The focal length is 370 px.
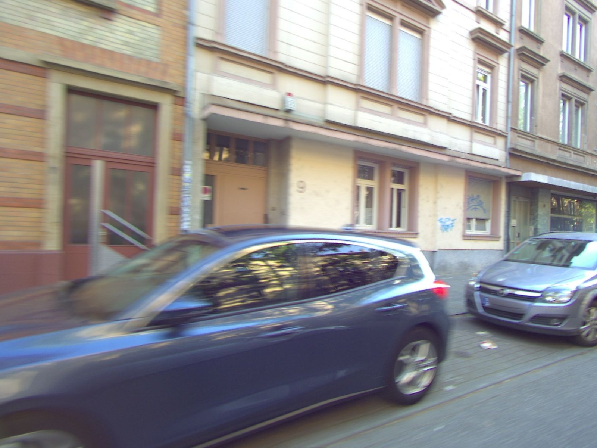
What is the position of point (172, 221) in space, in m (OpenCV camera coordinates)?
(-2.44, -0.05, 7.29)

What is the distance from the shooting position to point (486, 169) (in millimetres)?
12127

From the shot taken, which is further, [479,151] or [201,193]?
[479,151]

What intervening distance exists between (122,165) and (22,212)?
169 cm

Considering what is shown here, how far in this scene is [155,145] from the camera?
7.18m

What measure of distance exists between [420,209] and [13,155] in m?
9.49

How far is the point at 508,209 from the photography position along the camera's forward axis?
13.4m

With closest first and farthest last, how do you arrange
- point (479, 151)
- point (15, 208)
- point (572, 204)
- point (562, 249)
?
point (15, 208) < point (562, 249) < point (479, 151) < point (572, 204)

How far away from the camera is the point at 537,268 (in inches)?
202

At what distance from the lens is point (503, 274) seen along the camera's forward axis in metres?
5.19

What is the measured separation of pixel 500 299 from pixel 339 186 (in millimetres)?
5085

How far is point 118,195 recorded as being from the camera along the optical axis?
697cm

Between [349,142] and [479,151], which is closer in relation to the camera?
[349,142]

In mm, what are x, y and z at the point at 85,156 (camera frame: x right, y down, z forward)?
(-3729, -1140, 6656)

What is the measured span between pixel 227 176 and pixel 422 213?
5.93 metres

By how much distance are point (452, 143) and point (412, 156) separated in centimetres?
181

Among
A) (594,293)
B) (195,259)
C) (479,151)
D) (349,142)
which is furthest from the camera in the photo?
(479,151)

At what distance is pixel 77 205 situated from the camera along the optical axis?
6677 mm

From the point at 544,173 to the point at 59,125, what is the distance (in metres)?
14.3

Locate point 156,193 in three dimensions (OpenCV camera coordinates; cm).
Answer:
(-265, -55, 705)

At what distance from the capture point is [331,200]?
30.2 feet

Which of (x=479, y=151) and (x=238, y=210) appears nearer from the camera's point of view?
(x=238, y=210)

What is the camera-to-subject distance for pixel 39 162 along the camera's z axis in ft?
20.4
